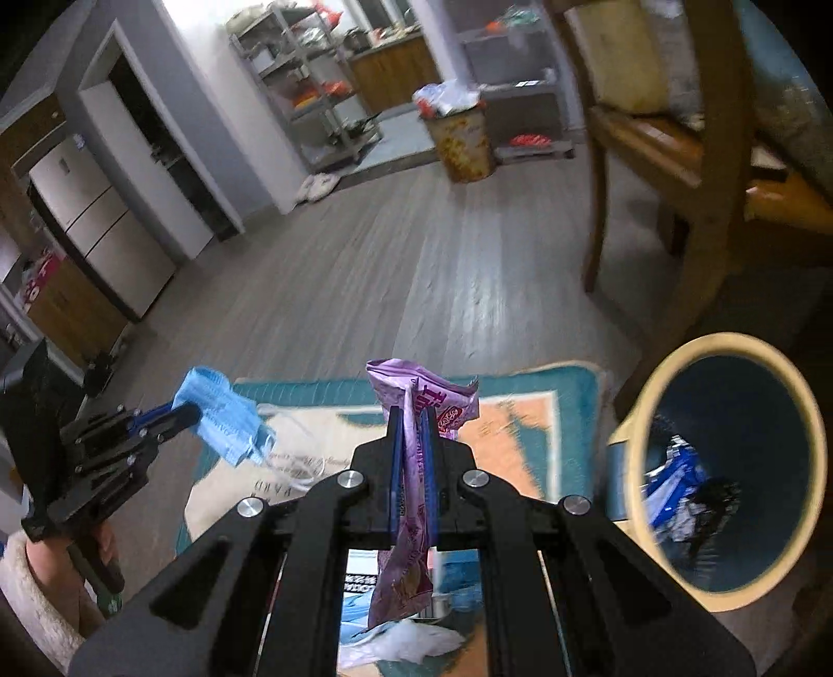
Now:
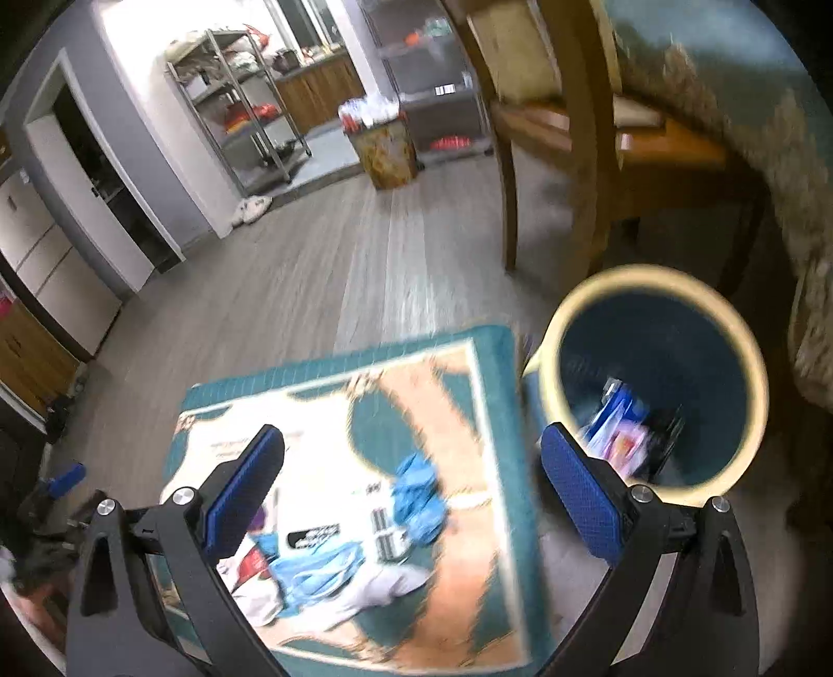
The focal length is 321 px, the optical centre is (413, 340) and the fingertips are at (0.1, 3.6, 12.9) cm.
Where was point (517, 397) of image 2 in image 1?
[594, 464]
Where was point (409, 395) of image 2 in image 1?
[476, 444]
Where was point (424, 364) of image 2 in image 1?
[499, 409]
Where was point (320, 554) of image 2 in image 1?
[356, 607]
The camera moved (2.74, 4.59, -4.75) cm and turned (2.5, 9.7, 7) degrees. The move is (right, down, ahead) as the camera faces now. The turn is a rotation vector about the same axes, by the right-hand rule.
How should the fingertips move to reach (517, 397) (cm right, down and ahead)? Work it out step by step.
Same point in image 1: (594, 464)
Lens distortion: too large to triangulate
Estimated depth: about 30.2 cm
Right of the camera: about 10.3 cm
Down from the camera: about 5.6 cm
From the fingertips = (right, down, depth) - fingertips = (10.3, 5.6, 30.2) - (0.1, 3.6, 12.9) = (10.2, 2.0, 17.3) cm
Would closing now pinch that exact spot? no
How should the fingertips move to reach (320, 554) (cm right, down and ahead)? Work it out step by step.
Same point in image 1: (356, 607)
Lens distortion: too large to triangulate
Estimated depth: about 22.0 cm
Right of the camera: about -7.8 cm
Down from the camera: about 18.1 cm
From the fingertips = (right, down, depth) - fingertips = (-7.8, 18.1, 22.0) - (0.1, 3.6, 12.9) = (-7.9, 14.5, 9.1) cm
Would closing now pinch that exact spot? no
